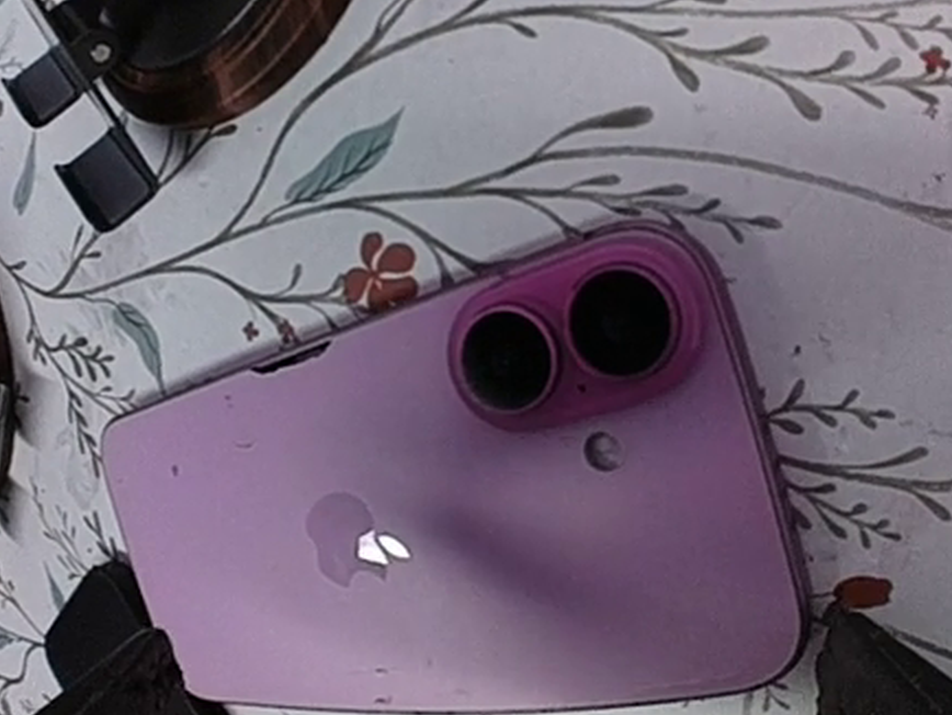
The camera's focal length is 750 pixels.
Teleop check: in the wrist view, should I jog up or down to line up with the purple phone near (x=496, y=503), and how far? Jog 1.1 cm up.
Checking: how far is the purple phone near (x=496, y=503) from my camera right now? Looks like 11.1 cm.
